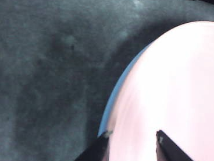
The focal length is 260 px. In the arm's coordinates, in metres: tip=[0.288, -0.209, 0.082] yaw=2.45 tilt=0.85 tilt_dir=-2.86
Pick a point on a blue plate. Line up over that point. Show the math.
Blue plate: pixel (110, 105)
Going straight down, the gripper lands at: (86, 145)
Error right in the picture ≈ -0.004 m
Error up in the picture ≈ 0.019 m
Picture right, in the arm's axes = (cos(yaw), sin(yaw)) = (cos(2.45), sin(2.45)) = (-0.770, 0.638)
Picture up, in the arm's axes = (-sin(yaw), cos(yaw)) = (-0.638, -0.770)
Move = error right × picture right + error up × picture up = -0.004 × (-0.770, 0.638) + 0.019 × (-0.638, -0.770) = (-0.009, -0.017) m
Target = tip + move = (0.288, -0.209) + (-0.009, -0.017) = (0.279, -0.226) m
Distance to move = √((-0.009)² + (-0.017)²) = 0.019 m
Lined up before moving (within 0.02 m)? 0.019 < 0.02, so yes
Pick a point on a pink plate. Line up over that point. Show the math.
Pink plate: pixel (205, 111)
Going straight down, the gripper lands at: (86, 145)
Error right in the picture ≈ 0.099 m
Error up in the picture ≈ 0.030 m
Picture right, in the arm's axes = (cos(yaw), sin(yaw)) = (cos(2.45), sin(2.45)) = (-0.770, 0.638)
Picture up, in the arm's axes = (-sin(yaw), cos(yaw)) = (-0.638, -0.770)
Move = error right × picture right + error up × picture up = 0.099 × (-0.770, 0.638) + 0.030 × (-0.638, -0.770) = (-0.095, 0.040) m
Target = tip + move = (0.288, -0.209) + (-0.095, 0.040) = (0.193, -0.169) m
Distance to move = √((-0.095)² + 0.040²) = 0.103 m
Lined up before moving (within 0.02 m)? 0.103 ≥ 0.02, so no
